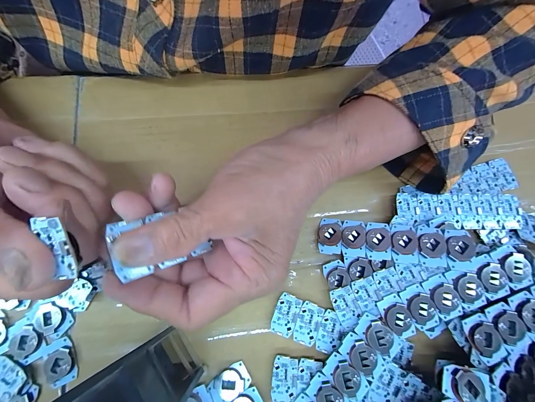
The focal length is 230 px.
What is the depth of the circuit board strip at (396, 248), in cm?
17.6
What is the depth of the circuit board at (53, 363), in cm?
15.9
